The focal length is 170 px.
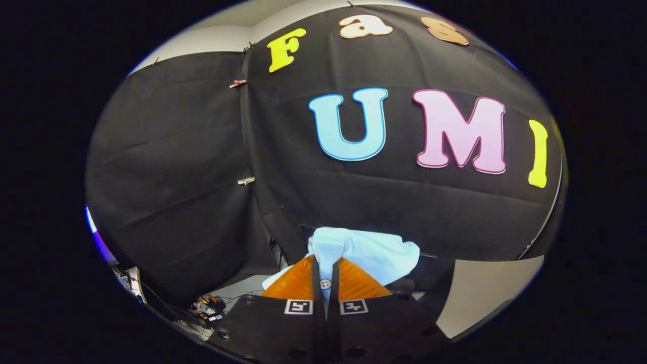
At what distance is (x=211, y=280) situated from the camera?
0.777m

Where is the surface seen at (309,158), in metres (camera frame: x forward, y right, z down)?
(0.727, -0.083, -0.156)

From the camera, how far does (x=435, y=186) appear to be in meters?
0.494

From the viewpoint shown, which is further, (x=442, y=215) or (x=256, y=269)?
(x=256, y=269)

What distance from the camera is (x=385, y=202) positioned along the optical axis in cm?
61.9

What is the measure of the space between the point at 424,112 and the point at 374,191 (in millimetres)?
386

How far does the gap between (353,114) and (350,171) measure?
25.5 cm

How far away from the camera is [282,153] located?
795 millimetres

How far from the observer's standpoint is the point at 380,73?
42.4 centimetres

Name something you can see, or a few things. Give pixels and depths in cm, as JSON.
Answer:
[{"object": "pale blue shirt", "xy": [368, 253], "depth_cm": 13.9}]

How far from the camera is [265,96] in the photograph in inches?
28.05

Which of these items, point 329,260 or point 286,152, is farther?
point 286,152

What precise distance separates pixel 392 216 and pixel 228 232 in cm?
91.7

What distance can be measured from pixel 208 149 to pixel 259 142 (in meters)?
0.302

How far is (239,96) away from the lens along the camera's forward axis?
0.769m

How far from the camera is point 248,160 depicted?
0.905 metres

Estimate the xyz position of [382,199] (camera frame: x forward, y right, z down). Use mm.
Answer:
(621, 211, 47)
